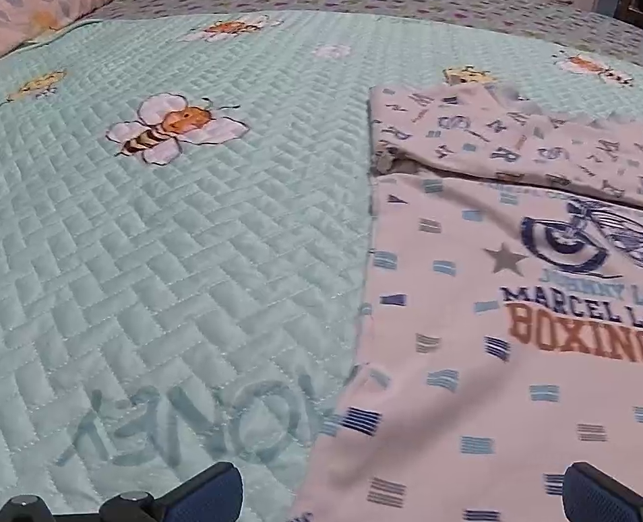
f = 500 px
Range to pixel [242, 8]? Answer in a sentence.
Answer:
The depth of pixel [242, 8] is 0.942 meters.
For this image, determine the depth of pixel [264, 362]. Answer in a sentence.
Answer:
Looking through the camera, pixel [264, 362] is about 0.221 meters away.
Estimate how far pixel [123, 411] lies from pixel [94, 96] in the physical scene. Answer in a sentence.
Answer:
The straight-line distance between pixel [94, 96] and pixel [123, 411] is 0.444 meters.
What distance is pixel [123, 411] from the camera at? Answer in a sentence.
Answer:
The camera sees pixel [123, 411] at a depth of 0.201 meters.
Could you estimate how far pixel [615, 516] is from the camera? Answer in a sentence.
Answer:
From the viewpoint of this photo, pixel [615, 516] is 0.090 meters away.
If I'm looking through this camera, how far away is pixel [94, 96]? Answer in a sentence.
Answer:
The depth at pixel [94, 96] is 0.518 meters.
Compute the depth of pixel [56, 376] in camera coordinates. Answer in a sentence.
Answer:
From where the picture was taken, pixel [56, 376] is about 0.215 meters away.
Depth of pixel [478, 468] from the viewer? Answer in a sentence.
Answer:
By my estimate, pixel [478, 468] is 0.176 meters from the camera.
